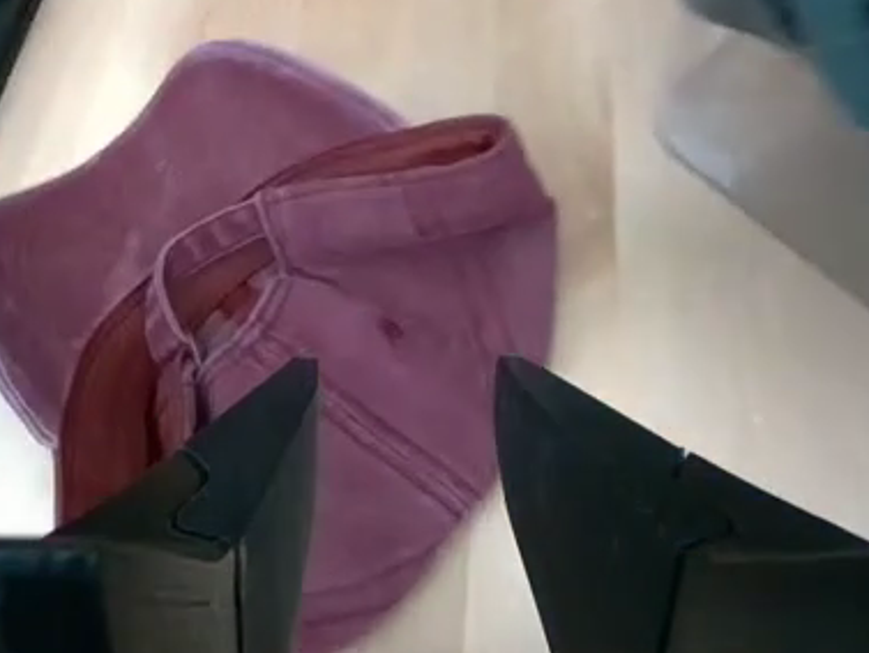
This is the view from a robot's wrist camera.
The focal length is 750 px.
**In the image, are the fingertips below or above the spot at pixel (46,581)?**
above

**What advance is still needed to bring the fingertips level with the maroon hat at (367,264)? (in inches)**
6.3 in

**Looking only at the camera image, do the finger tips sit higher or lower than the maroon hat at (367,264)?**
lower

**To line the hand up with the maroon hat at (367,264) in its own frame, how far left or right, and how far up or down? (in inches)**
left: 0.1 in / down: 1.6 in

